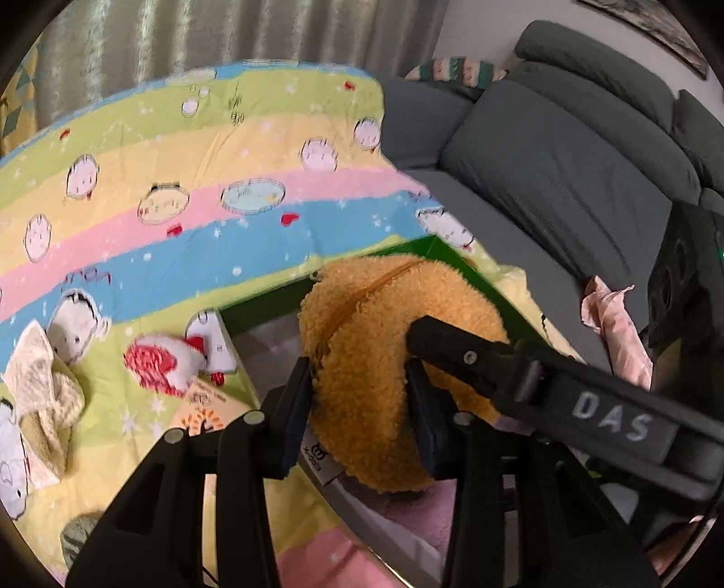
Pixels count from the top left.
<question>What's the distance from my viewpoint to the orange plush pouch at (385, 362) (cm)? Roughly is fine.</question>
<answer>About 10 cm.</answer>
<question>Judging from the image, how far is the spot at pixel (305, 495) from the grey sofa at (566, 172) (cm)? Roughly is fine.</question>
<answer>Best guess: 69 cm.</answer>
<question>Is the striped cartoon blanket at (181, 217) more remote from the camera than the grey sofa at (566, 172)? Answer yes or no.</question>
<answer>No.</answer>
<question>camera to the spot at pixel (316, 319) distance pls
(in cm) Roughly is fine.</question>
<answer>Looks like 11 cm.</answer>
<question>How far is the spot at pixel (362, 167) from me, looking through this camera (cm)? Roughly is fine.</question>
<answer>Its depth is about 51 cm.</answer>
<question>Distance of the spot at pixel (526, 168) from camera < 30 cm? Answer yes or no.</question>
<answer>No.</answer>
